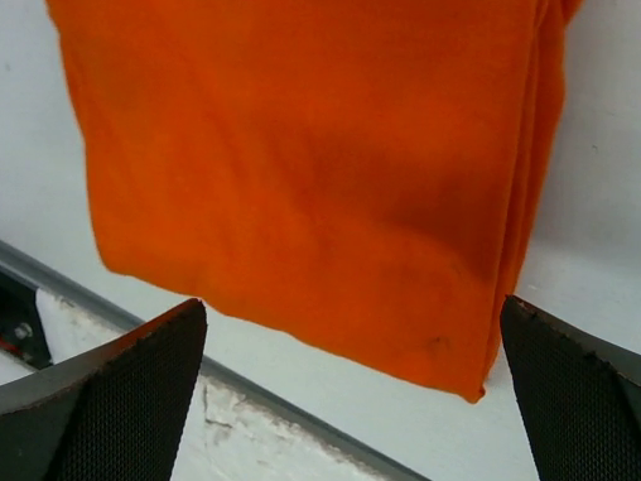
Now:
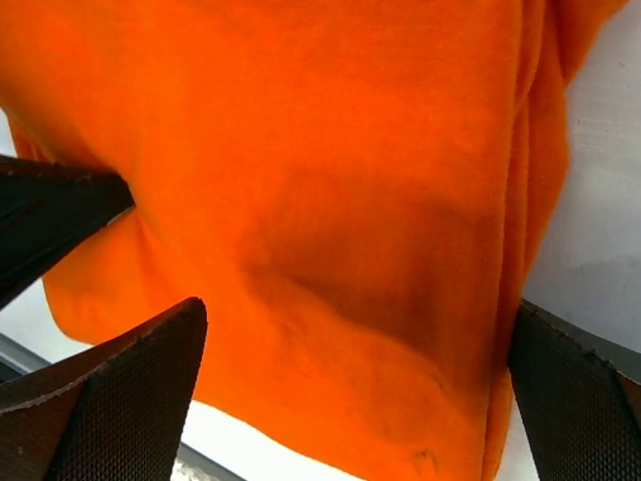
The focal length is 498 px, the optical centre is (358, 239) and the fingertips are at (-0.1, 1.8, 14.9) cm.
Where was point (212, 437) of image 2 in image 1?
[232, 349]
